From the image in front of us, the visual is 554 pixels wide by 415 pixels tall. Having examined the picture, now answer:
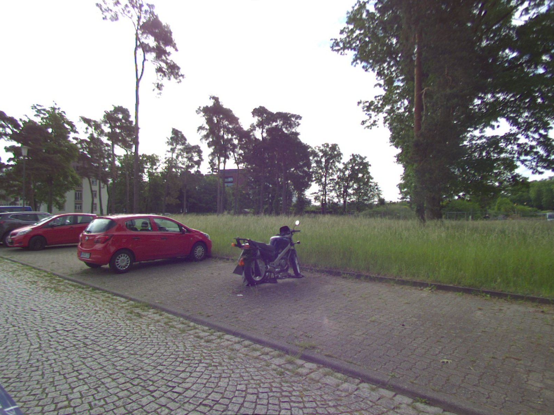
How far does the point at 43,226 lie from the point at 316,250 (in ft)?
37.9

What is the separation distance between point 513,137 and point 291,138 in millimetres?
35797

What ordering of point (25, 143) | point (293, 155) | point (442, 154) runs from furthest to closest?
point (293, 155)
point (25, 143)
point (442, 154)

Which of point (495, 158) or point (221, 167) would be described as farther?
point (221, 167)

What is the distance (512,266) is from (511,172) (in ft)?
77.4

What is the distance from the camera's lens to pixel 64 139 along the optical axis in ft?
178

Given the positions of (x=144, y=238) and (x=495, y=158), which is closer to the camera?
(x=144, y=238)

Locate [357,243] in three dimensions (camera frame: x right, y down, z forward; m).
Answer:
(2.14, 0.94, 9.35)

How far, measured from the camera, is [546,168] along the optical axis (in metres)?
25.4

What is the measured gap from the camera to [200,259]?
34.7ft

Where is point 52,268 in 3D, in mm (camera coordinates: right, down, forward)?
(-6566, 1720, 9727)

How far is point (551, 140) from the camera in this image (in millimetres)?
22925

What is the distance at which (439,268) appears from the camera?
7.73m

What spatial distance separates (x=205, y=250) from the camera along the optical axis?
10.7m

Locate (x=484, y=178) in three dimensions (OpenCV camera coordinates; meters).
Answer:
(14.08, -1.95, 24.39)

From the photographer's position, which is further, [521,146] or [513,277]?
[521,146]

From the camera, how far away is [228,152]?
5774 centimetres

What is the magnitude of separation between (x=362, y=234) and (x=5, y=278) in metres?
8.81

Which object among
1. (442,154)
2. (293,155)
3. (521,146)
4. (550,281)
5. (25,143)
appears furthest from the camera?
(293,155)

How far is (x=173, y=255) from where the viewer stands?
978 cm

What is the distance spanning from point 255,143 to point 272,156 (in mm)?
4278

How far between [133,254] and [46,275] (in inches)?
92.5

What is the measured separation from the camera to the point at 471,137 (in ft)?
94.3
